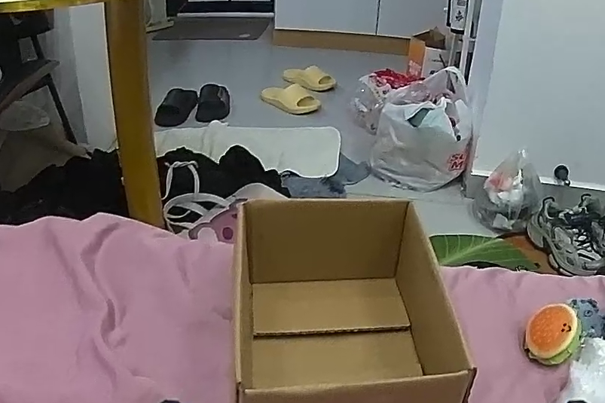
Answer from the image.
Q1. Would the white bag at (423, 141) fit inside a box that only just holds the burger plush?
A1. no

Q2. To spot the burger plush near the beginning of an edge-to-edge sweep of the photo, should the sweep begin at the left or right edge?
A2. right

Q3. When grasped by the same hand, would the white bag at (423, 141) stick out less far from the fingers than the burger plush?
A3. no

